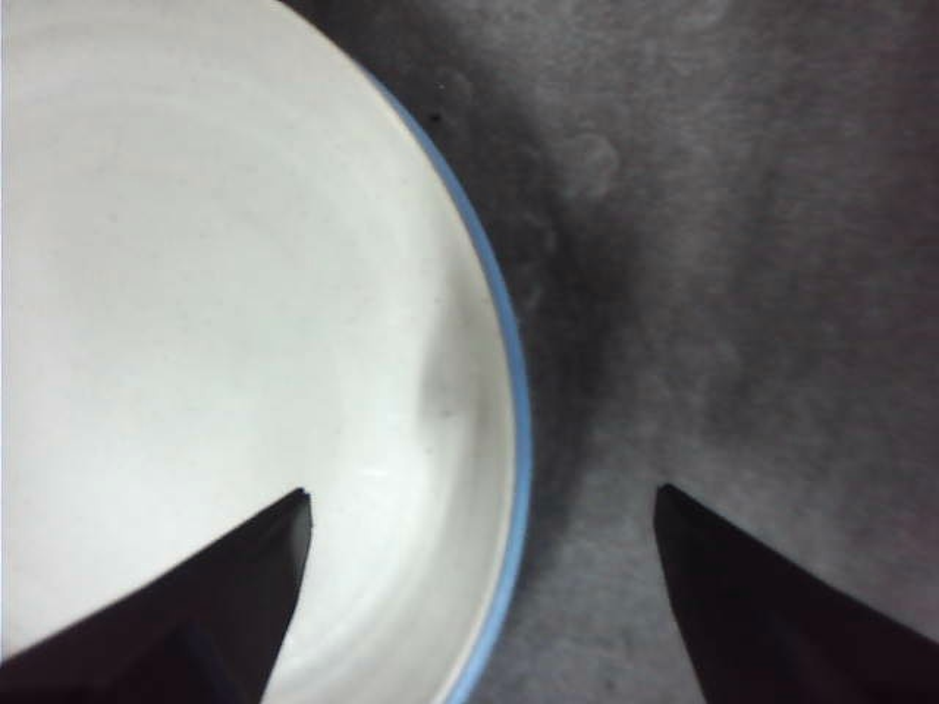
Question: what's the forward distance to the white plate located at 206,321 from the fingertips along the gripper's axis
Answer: 5.9 cm

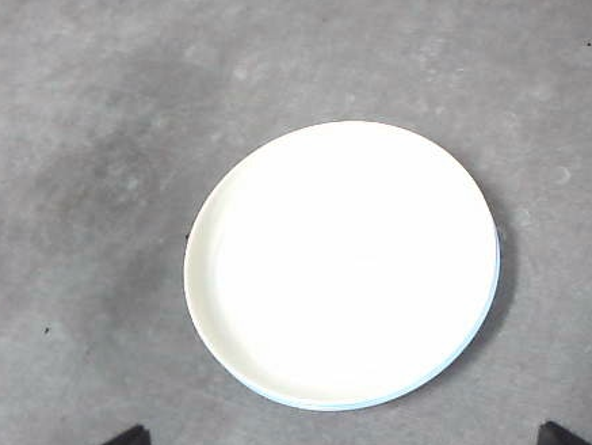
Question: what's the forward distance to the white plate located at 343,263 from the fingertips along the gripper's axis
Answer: 29.3 cm

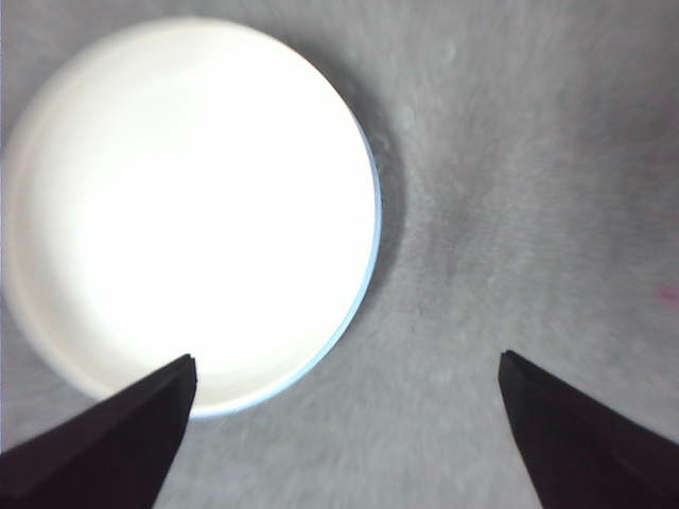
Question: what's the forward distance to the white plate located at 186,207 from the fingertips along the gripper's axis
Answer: 16.2 cm

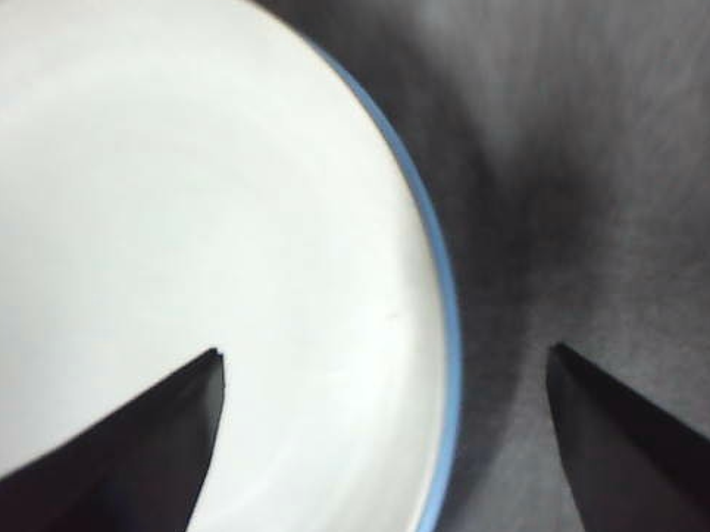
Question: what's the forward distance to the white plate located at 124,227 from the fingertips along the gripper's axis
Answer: 9.0 cm

